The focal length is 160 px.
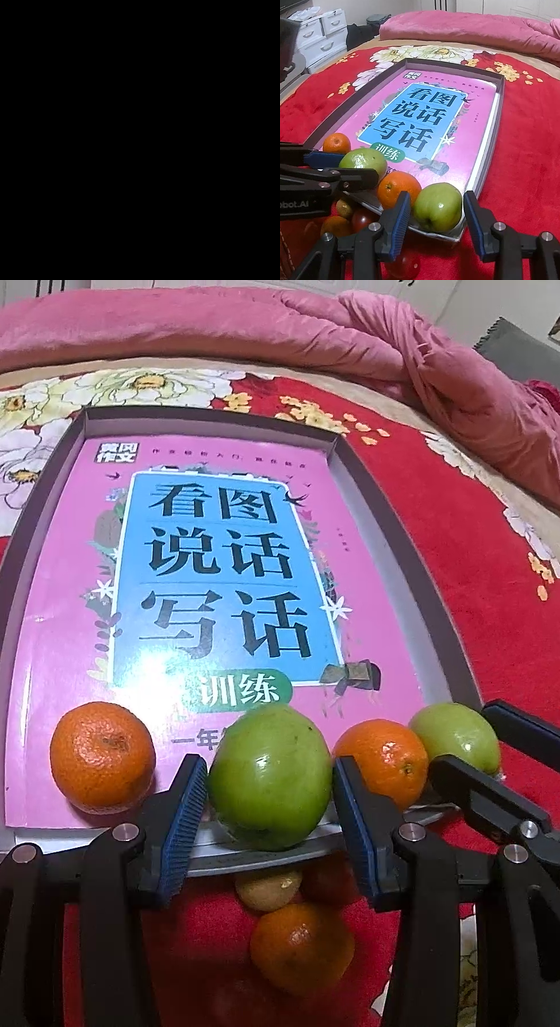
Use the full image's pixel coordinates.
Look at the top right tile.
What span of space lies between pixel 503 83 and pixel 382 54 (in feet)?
1.254

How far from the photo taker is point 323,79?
1.350 feet

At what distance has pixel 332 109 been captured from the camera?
292 millimetres

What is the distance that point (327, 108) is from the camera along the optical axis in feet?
0.991

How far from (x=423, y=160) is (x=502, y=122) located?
135 mm

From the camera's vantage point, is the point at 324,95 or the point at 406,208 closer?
the point at 406,208

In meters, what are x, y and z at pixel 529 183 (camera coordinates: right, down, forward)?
(0.125, 0.049, 0.152)

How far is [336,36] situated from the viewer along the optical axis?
1.161 m

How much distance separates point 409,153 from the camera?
7.87 inches

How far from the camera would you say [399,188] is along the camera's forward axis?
0.423 feet

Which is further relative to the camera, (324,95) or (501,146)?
(324,95)

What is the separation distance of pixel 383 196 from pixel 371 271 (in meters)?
0.083

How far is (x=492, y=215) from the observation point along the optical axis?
80mm

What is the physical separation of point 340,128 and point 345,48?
1512mm

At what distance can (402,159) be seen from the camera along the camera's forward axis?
19.4 centimetres

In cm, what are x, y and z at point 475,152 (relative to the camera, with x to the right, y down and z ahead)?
(6.8, 1.5, 19.2)

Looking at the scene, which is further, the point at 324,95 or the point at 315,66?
the point at 315,66
